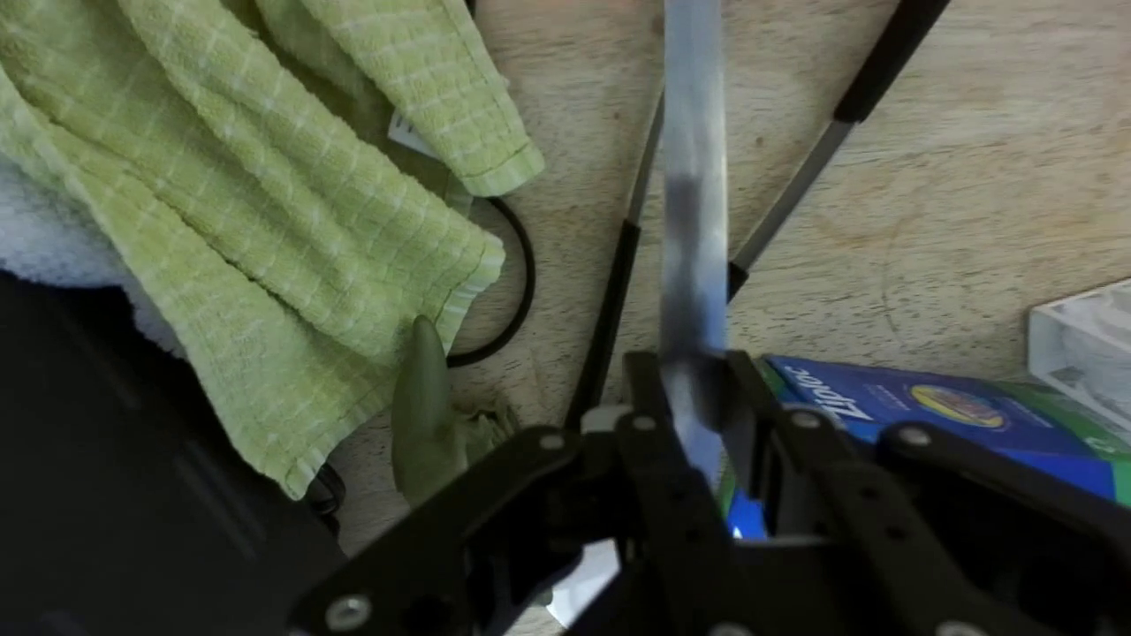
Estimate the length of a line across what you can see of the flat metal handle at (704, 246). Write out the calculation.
Physical size ≈ 1.6 cm
Opposite edges: (664, 246), (727, 246)
Apparent size = 727 - 664 = 63 px
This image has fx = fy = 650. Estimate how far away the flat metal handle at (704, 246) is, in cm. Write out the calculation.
Distance from the camera = focal length * physical size / apparent size = 650 * 1.6 / 63 = 16.5 cm
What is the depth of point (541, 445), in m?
0.12
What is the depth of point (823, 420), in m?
0.13
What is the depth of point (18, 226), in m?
0.18
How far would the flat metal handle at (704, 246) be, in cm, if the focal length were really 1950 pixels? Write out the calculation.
Distance from the camera = focal length * physical size / apparent size = 1950 * 1.6 / 63 = 49.5 cm
